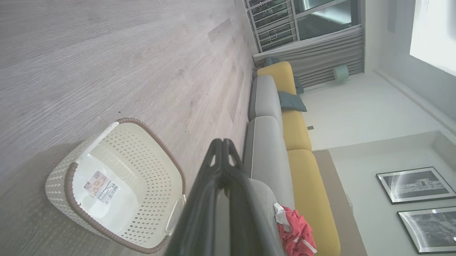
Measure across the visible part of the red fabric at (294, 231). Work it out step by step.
Actual span ≈ 11.8 cm
Endpoints: (280, 235), (310, 227)
Span in the image = √((310 - 280)² + (235 - 227)²) = 31 px
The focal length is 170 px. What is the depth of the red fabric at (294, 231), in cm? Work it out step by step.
Distance from the camera = focal length × actual span / span in the image = 170 × 11.8 / 31 = 64.7 cm
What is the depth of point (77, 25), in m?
0.486
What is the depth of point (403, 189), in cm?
211.2
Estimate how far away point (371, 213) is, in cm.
204.7
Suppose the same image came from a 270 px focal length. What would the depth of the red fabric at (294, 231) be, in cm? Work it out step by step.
Distance from the camera = focal length × actual span / span in the image = 270 × 11.8 / 31 = 102.8 cm
